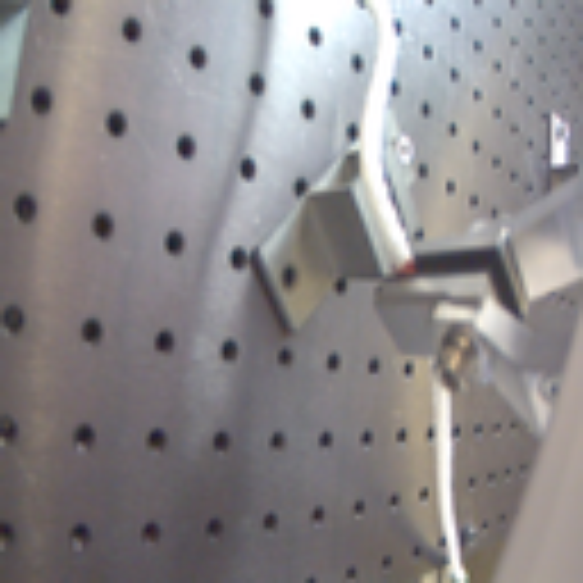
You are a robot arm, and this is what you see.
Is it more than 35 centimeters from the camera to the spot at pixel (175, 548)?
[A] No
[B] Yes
A
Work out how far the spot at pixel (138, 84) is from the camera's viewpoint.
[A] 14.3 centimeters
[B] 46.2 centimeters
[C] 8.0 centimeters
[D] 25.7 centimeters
A
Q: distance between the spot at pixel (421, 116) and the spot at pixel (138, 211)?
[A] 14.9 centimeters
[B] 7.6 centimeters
A
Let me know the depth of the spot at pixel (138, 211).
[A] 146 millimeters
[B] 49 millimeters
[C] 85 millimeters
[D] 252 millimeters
A
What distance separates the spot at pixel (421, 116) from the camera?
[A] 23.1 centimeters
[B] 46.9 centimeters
A
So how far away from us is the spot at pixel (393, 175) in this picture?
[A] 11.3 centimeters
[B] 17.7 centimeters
B
